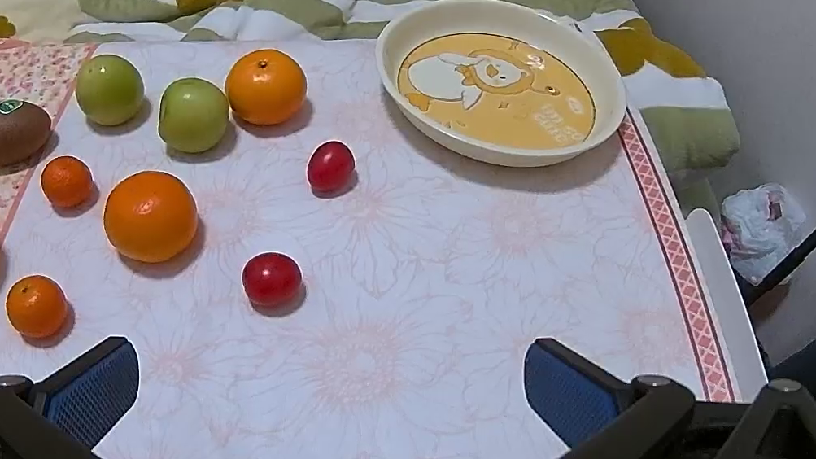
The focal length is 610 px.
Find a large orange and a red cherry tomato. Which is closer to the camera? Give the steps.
Large orange: at (148, 218), depth ≈ 34.5 cm
Red cherry tomato: at (329, 163), depth ≈ 39.3 cm
Comparison: 34.5 < 39.3
Closer to the camera: large orange
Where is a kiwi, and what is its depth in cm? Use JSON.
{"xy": [13, 130], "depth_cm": 40.5}
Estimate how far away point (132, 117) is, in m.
0.457
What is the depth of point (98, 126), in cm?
45.0
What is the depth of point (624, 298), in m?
0.347
